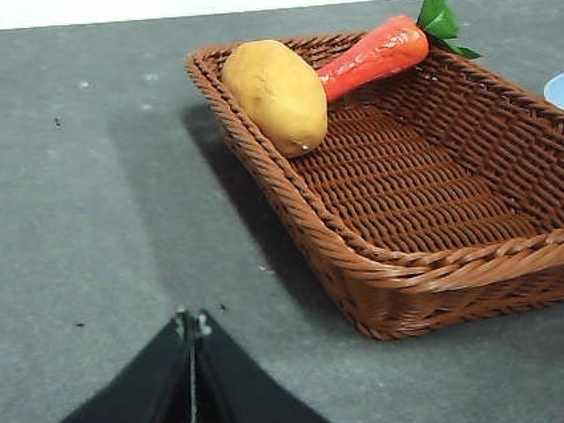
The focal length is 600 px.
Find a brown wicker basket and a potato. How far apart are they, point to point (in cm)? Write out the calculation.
Brown wicker basket: at (446, 204), depth ≈ 36.8 cm
Potato: at (278, 88), depth ≈ 38.5 cm
Difference across the image ≈ 12.4 cm
Depth difference = 38.5 - 36.8 = 1.7 cm
Straight-line distance = sqrt(difference across the image^2 + depth difference^2) = sqrt(12.4^2 + 1.7^2) = 12.5 cm
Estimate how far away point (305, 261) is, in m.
0.340
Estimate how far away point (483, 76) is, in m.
0.407
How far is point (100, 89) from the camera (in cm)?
54.9
